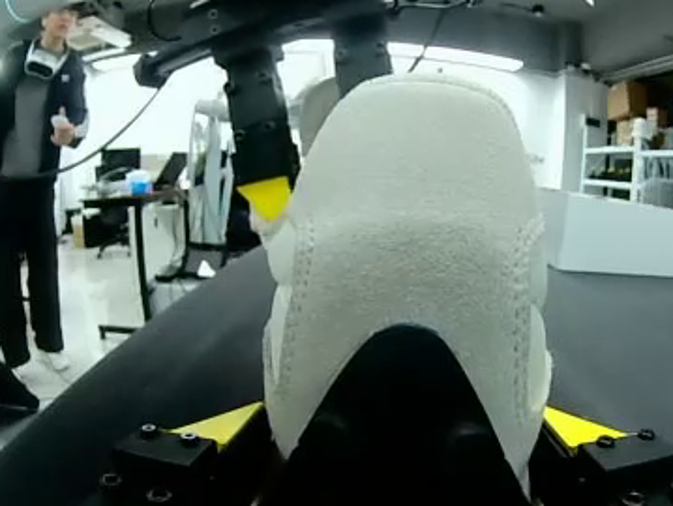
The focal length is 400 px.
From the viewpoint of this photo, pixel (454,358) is 6.8 cm away.
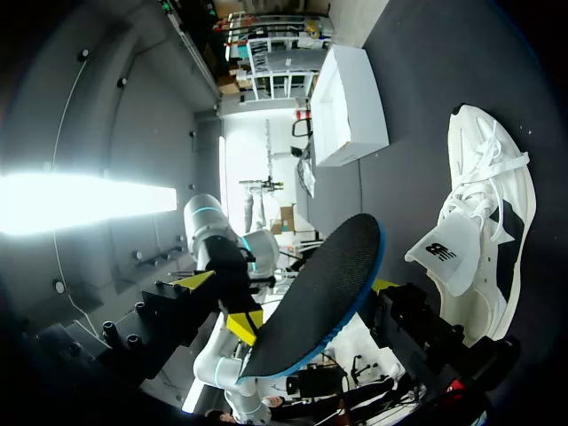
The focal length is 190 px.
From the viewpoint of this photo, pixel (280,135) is 462.9 cm away.
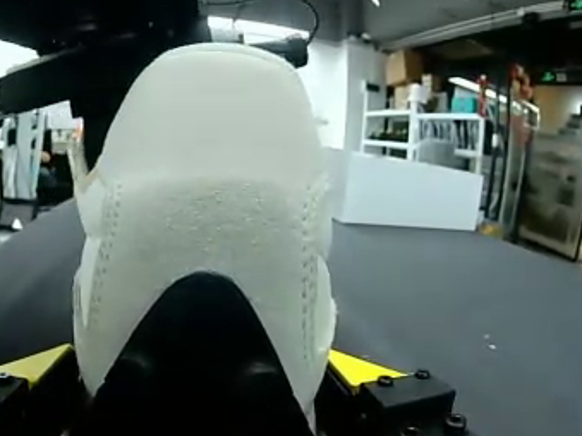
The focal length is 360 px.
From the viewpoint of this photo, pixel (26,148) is 166.7 cm away.
